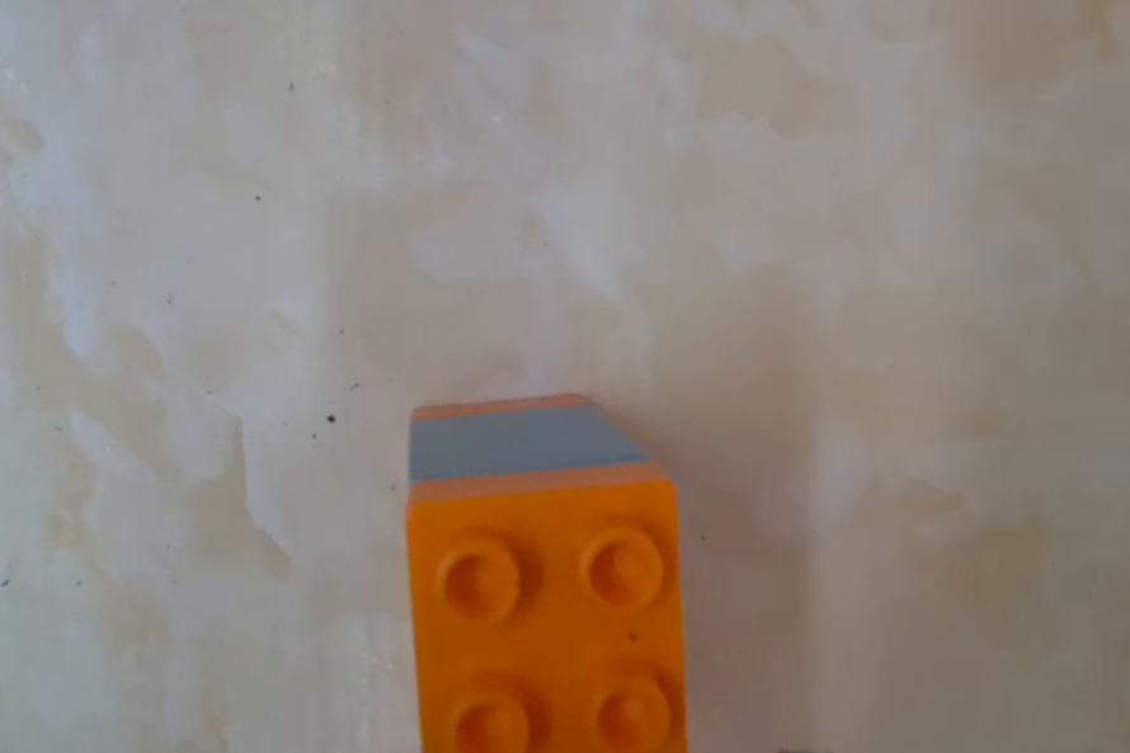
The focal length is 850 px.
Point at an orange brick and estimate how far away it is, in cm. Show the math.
Position in the image: (542, 532)
Edges: (423, 736), (683, 718)
Apparent size = √((683 − 423)² + (736 − 718)²) = 261 px
Actual size ≈ 3.0 cm
Depth = focal length × actual size / apparent size = 850 × 3.0 / 261 = 9.8 cm
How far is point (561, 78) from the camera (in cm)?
15.3
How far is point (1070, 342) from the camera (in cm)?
16.9
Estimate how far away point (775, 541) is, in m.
0.17
